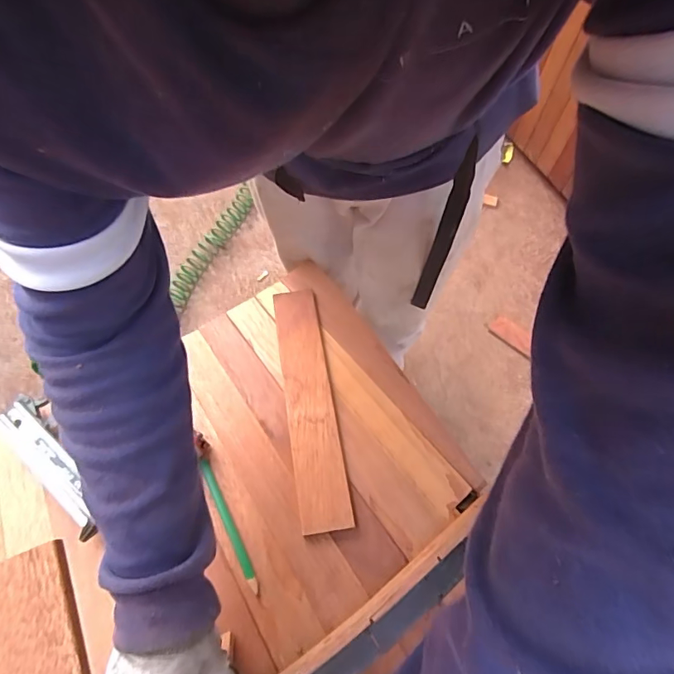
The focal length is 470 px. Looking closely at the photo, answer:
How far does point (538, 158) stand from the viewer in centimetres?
149.0

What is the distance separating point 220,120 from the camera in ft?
0.701

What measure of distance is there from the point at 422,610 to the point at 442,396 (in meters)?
0.698

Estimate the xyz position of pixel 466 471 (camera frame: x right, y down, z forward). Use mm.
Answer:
(172, 179, 627)

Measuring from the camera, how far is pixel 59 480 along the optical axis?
1.883 feet

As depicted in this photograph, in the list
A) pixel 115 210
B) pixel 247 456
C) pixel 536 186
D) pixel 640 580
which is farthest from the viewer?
pixel 536 186

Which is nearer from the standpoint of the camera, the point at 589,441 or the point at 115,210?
the point at 589,441

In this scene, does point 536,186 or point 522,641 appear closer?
point 522,641

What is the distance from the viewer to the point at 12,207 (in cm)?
26.6

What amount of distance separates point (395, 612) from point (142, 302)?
0.389 metres

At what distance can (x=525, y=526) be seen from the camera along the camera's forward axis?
157mm

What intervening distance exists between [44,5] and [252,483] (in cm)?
52.7

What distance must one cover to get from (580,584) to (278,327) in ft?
1.985

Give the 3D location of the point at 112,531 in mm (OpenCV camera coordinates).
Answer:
(-175, 151, 368)

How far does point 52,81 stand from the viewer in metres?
0.207

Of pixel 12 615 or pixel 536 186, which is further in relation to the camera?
pixel 536 186

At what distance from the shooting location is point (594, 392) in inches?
5.60

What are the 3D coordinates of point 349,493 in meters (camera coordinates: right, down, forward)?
(0.016, 0.199, 0.600)

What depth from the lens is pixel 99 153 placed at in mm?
235

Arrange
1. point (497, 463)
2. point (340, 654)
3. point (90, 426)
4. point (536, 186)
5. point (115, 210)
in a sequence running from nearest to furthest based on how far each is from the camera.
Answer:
point (115, 210) < point (90, 426) < point (340, 654) < point (497, 463) < point (536, 186)

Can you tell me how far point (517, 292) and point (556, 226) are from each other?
305mm

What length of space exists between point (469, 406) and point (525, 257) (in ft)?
1.755

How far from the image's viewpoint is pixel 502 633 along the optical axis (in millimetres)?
148
